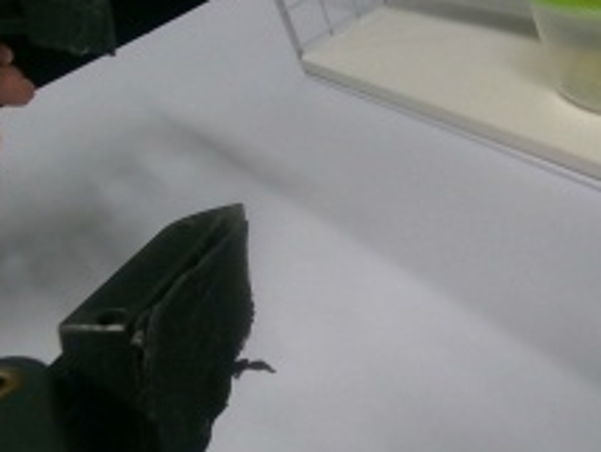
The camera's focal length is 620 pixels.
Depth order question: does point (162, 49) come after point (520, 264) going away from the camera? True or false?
True
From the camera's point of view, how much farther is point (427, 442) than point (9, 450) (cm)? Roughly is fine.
14 cm
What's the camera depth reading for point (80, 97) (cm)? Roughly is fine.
50 cm
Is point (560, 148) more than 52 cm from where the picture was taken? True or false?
False
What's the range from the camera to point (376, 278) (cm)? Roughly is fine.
26 cm
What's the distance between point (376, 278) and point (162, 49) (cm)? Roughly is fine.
35 cm
